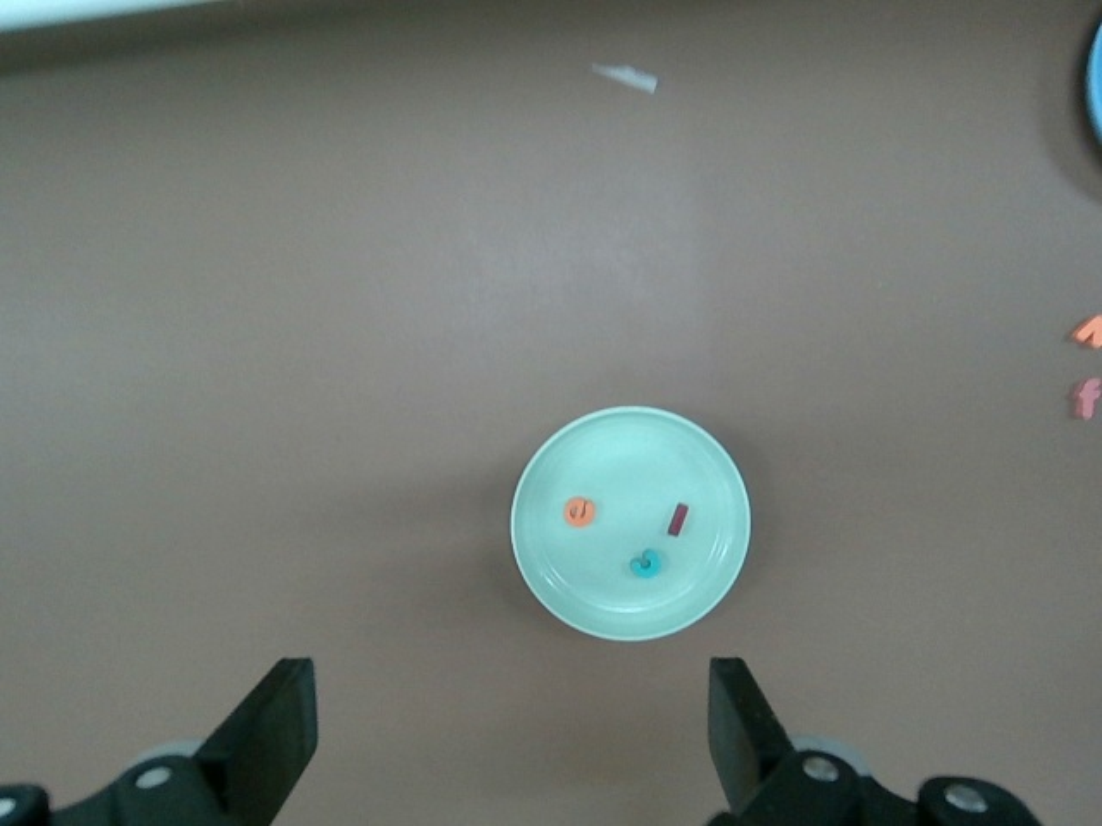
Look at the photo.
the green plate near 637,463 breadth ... 19.6 cm
